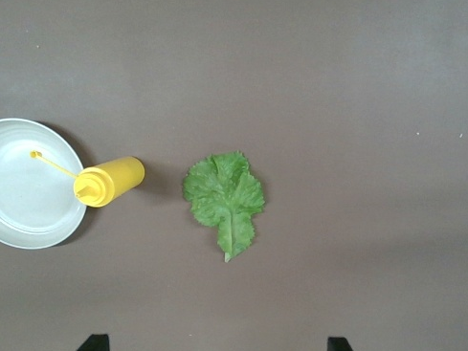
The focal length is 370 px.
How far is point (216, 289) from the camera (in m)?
0.613
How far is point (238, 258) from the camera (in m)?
0.601
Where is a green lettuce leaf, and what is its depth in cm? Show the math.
Location: (221, 189)
Opposite edges: (203, 160), (252, 239)
Span in pixels = √((252 - 203)² + (239 - 160)²) = 93 px
True span ≈ 14.3 cm
Depth = focal length × true span / span in pixels = 370 × 14.3 / 93 = 56.9 cm
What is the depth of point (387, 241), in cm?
59.0
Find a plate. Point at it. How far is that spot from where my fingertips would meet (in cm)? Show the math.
Where the fingertips would meet: pixel (222, 345), depth ≈ 16.4 cm
Plate: pixel (15, 195), depth ≈ 57.4 cm
Ahead = object depth - fingertip depth = 57.4 - 16.4 = 41.0 cm
Right of the fingertips ≈ -34.9 cm
Down from the fingertips ≈ -8.4 cm
Straight-line distance = √(ahead² + right² + down²) = √(41.0² + (-34.9)² + (-8.4)²) = 54.5 cm
